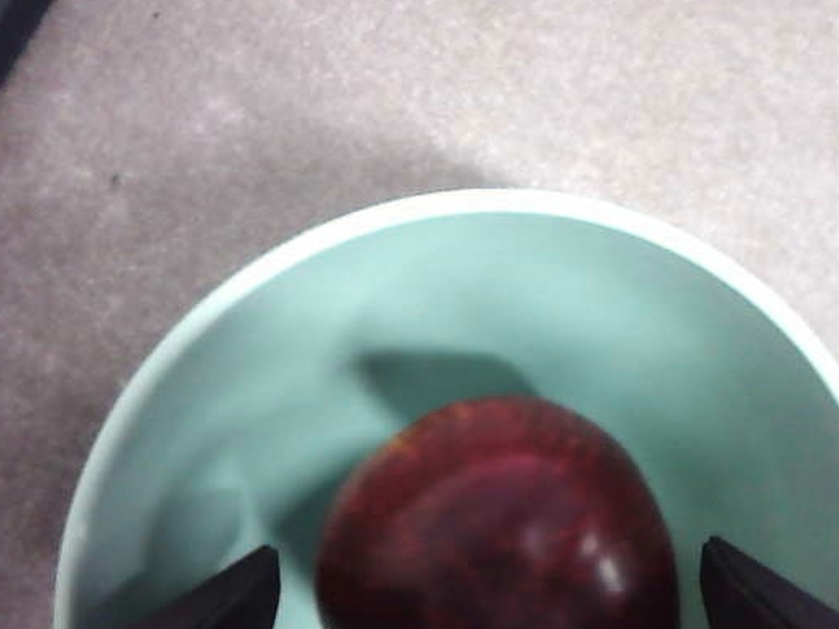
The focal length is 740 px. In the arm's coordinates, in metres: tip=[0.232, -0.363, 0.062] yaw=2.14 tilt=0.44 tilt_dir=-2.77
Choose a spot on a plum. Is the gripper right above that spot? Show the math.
Plum: pixel (498, 590)
Spot straight below the gripper: (499, 562)
Gap right in the image ≈ -0.002 m
Gap up in the image ≈ -0.001 m
Image right, in the arm's axes = (cos(yaw), sin(yaw)) = (cos(2.14), sin(2.14)) = (-0.539, 0.842)
Image up, in the arm's axes = (-sin(yaw), cos(yaw)) = (-0.842, -0.539)
Move = gap right × image right + gap up × image up = -0.002 × (-0.539, 0.842) + (-0.001) × (-0.842, -0.539) = (0.002, -0.001) m
Target = tip + move = (0.232, -0.363) + (0.002, -0.001) = (0.234, -0.364) m
Length of the move = √(0.002² + (-0.001)²) = 0.002 m
Lined up (within 0.02 m)? 0.002 < 0.02, so yes
